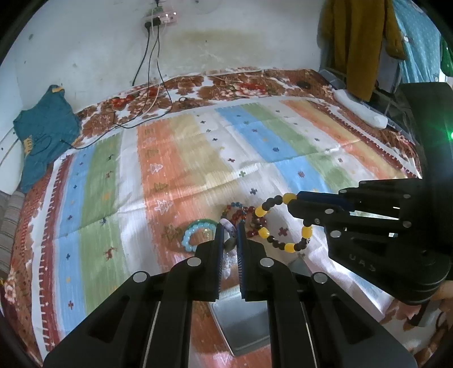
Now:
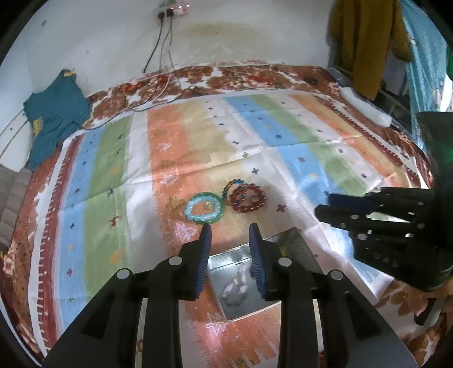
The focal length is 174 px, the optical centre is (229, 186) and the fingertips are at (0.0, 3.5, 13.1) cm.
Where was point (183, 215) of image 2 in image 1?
[181, 246]
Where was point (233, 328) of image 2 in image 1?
[242, 358]
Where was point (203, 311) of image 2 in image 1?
[209, 344]
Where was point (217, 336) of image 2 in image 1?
[225, 365]
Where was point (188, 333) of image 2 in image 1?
[196, 365]
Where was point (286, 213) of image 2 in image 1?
[288, 237]
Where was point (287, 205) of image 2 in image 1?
[289, 228]
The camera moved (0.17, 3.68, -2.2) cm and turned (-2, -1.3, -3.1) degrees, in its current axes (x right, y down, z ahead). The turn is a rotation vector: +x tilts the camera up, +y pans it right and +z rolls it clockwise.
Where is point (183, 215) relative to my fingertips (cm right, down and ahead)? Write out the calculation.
Same point in image 1: (181, 246)
Lens distortion: too large to triangulate
Estimated depth ≈ 31.6 cm
Right of the camera ≈ -8.6 cm
Down from the camera ≈ 5.4 cm
Offset = (right, down, depth) − fingertips = (-8.6, 5.4, 31.6) − (0.0, 3.5, 13.1) = (-8.6, 1.9, 18.5) cm
Is that point where the fingertips would close? no
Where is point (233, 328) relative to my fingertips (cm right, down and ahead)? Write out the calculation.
Same point in image 1: (242, 358)
Lens distortion: too large to triangulate
Estimated depth ≈ 18.9 cm
Right of the camera ≈ 0.5 cm
Down from the camera ≈ 20.3 cm
Offset = (right, down, depth) − fingertips = (0.5, 20.3, 18.9) − (0.0, 3.5, 13.1) = (0.5, 16.8, 5.8) cm
Is that point where the fingertips would close? no
